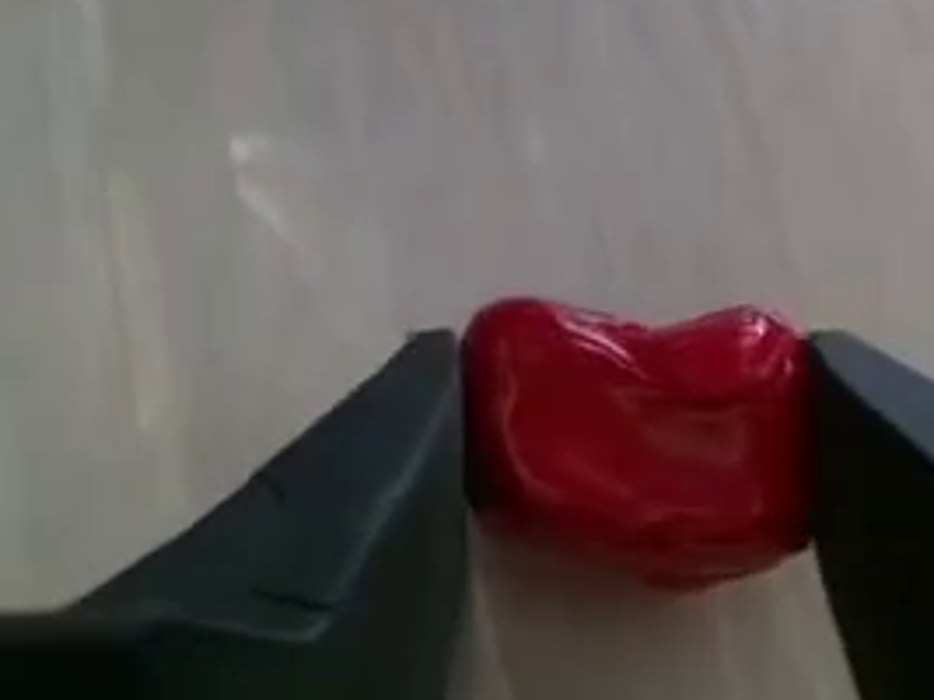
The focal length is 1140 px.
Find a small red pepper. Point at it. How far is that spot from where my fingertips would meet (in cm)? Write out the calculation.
Where the fingertips would meet: at (660, 381), depth ~ 10.9 cm
Small red pepper: at (634, 418), depth ~ 9.9 cm
Ahead = object depth - fingertip depth = 9.9 - 10.9 = -1.0 cm
Right of the fingertips ~ -0.3 cm
Down from the fingertips ~ 0.1 cm
Straight-line distance = sqrt(ahead**2 + right**2 + down**2) = sqrt((-1.0)**2 + (-0.3)**2 + 0.1**2) = 1.0 cm
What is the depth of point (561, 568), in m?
0.114
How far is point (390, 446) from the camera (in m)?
0.079
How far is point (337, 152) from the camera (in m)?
0.138
